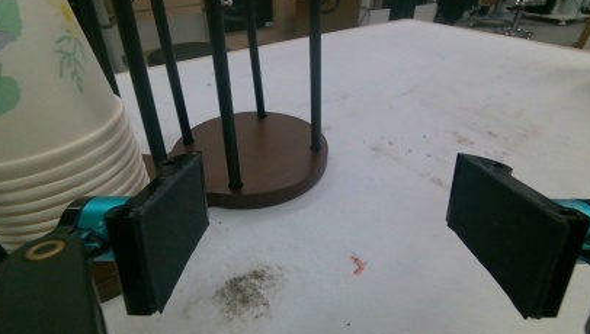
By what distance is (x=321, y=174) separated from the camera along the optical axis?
21.0cm

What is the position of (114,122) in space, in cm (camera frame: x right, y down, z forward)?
(-7.8, -1.9, 13.7)

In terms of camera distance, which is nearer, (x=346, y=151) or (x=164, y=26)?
(x=164, y=26)

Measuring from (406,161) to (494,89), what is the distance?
7.96 inches

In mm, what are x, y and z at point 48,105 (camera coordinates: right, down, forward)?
(-87, -22, 111)

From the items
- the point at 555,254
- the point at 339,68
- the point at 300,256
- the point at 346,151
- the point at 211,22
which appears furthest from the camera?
the point at 339,68

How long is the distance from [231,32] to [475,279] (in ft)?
8.91

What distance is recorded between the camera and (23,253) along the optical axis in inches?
2.40

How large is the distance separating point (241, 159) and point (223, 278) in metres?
0.08

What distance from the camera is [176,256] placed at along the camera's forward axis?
3.16 inches

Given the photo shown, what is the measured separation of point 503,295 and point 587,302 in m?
0.04

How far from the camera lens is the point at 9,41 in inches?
3.93

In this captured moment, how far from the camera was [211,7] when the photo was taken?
127 millimetres

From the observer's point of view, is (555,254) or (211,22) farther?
(211,22)

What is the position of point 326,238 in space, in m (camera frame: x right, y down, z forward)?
(0.016, 0.038, 0.166)

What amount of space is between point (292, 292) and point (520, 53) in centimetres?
53.4

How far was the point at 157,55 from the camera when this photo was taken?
1.16m

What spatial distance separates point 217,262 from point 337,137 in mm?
142

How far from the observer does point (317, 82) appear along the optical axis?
7.32 inches

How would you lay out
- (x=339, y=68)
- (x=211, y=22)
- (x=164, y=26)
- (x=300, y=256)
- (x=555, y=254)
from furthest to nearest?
(x=339, y=68) > (x=164, y=26) > (x=300, y=256) > (x=211, y=22) > (x=555, y=254)

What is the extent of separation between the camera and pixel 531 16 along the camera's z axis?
3.37m

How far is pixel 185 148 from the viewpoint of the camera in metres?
0.22

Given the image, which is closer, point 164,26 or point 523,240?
point 523,240
